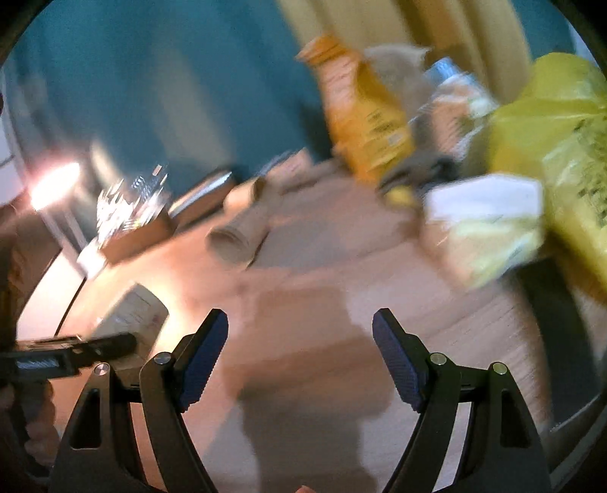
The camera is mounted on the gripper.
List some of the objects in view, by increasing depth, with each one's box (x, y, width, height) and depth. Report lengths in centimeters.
1. clear plastic bag: [364, 44, 71, 75]; 28.8 cm
2. yellow plastic bag: [298, 35, 116, 149]; 30.6 cm
3. brown paper cup: [206, 201, 63, 64]; 34.7 cm
4. brown paper cup: [223, 177, 44, 36]; 37.5 cm
5. cardboard box: [100, 208, 76, 57]; 46.4 cm

